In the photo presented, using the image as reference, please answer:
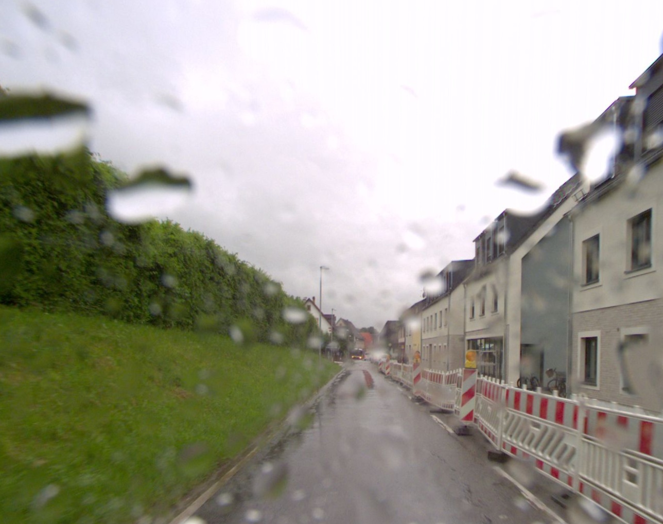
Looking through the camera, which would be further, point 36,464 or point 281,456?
point 281,456

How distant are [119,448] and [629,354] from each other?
38.4ft

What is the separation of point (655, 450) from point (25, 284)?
393 inches

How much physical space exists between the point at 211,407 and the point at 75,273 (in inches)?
170

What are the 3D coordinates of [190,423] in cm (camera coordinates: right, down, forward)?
(-220, 249, 759)

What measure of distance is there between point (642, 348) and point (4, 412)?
12789 millimetres

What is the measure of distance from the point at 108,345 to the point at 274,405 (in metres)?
4.39

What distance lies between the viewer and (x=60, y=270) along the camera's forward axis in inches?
423

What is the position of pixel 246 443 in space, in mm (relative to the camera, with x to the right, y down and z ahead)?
(-1417, 2985, 8024)

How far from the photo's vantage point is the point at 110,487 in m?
4.36

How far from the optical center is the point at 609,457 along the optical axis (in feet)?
13.5

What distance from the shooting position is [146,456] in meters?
5.49

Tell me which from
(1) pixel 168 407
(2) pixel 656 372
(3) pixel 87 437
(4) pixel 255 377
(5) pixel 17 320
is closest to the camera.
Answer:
(3) pixel 87 437

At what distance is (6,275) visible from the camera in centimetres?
877

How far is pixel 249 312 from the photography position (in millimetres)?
26162

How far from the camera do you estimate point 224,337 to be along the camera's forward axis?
1946 centimetres

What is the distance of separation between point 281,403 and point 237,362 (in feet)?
12.2

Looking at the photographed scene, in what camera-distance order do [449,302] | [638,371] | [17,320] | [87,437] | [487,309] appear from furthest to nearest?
[449,302] > [487,309] > [638,371] > [17,320] > [87,437]

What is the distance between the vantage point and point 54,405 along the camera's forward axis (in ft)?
18.8

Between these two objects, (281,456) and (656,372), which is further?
(656,372)

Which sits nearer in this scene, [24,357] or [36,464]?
[36,464]

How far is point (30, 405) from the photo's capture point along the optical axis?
215 inches

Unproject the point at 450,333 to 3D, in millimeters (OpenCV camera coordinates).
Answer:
(8871, 5228, 36222)
